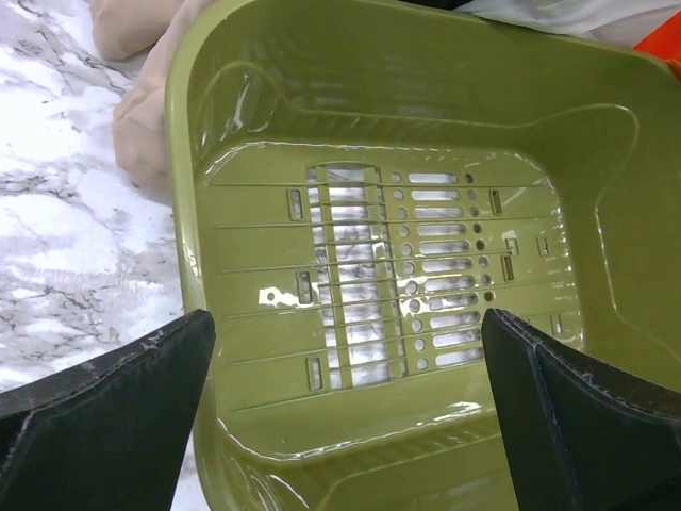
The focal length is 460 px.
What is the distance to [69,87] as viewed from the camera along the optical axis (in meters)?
0.34

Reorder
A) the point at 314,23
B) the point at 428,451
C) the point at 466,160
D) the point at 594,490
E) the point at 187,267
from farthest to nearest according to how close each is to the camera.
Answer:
the point at 466,160 > the point at 428,451 > the point at 314,23 > the point at 187,267 > the point at 594,490

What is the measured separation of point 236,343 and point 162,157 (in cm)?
13.2

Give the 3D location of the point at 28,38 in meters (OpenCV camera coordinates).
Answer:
(-0.218, -0.152, 0.338)

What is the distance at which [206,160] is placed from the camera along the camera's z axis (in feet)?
1.09

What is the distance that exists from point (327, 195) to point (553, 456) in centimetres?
29.8

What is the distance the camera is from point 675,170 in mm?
345

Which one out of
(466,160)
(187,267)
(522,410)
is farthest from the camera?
(466,160)

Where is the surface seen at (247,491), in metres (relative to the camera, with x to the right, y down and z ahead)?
(-0.046, 0.117, 0.230)

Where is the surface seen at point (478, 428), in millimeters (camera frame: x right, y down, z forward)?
(109, 137, 356)

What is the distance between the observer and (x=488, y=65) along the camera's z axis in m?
0.30

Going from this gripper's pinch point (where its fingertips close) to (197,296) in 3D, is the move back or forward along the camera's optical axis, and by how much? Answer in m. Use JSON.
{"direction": "forward", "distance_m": 0.033}

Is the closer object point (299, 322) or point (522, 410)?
point (522, 410)

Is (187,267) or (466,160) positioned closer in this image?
(187,267)

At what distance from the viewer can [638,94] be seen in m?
0.34

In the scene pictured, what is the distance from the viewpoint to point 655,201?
0.36m

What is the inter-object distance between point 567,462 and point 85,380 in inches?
3.67

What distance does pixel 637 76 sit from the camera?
0.33 m

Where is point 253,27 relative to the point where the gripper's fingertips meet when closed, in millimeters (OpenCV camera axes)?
(-45, -132, 80)

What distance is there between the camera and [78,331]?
31.4 cm

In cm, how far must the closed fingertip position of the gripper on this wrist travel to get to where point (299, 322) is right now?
20.1

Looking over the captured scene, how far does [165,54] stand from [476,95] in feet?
0.69

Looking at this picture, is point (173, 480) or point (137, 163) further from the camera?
point (137, 163)

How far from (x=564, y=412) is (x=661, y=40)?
0.34 meters

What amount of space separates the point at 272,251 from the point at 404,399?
6.15 inches

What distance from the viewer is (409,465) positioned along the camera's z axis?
1.032ft

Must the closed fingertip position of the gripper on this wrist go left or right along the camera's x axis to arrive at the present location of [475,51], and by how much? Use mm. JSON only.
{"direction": "right", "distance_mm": 81}
